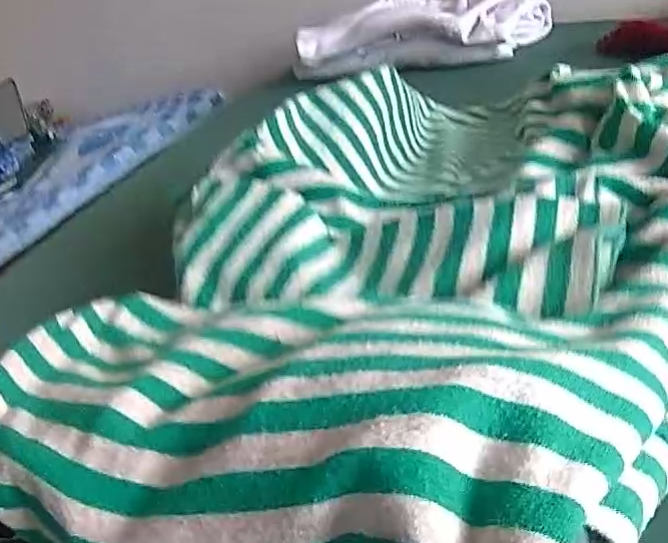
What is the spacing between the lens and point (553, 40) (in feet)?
2.209

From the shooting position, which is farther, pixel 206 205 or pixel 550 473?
pixel 206 205

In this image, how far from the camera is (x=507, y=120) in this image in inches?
18.97

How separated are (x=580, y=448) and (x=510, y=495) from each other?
0.081ft

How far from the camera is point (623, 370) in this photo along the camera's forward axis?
0.580 feet

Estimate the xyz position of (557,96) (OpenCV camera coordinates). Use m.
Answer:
(0.137, -0.114, 0.451)

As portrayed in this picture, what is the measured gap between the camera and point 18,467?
0.729ft

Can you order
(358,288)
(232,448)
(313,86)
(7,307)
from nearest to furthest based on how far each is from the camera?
(232,448) → (358,288) → (7,307) → (313,86)

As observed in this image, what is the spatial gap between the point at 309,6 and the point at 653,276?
0.720 metres

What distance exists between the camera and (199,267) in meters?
0.348

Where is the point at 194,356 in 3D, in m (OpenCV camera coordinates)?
(-0.047, 0.027, 0.247)

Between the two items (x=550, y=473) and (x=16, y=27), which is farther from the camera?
(x=16, y=27)

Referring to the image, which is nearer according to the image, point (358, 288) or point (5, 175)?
point (358, 288)

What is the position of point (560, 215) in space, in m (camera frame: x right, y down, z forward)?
(0.095, -0.025, 0.309)

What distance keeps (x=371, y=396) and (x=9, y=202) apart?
794 millimetres

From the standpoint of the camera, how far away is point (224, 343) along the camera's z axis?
0.250 metres

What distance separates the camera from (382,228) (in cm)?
35.3

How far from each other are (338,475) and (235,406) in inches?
1.95

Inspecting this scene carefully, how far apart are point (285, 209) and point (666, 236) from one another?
178 millimetres

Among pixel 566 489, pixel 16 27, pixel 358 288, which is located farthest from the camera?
pixel 16 27

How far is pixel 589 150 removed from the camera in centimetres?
36.3

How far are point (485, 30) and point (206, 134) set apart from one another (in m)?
0.276

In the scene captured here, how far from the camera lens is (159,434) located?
0.209 meters
